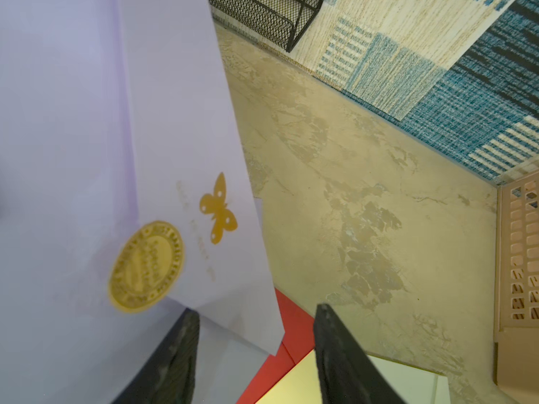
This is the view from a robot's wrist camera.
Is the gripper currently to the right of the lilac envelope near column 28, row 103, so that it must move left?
Yes
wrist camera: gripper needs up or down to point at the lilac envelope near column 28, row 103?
up
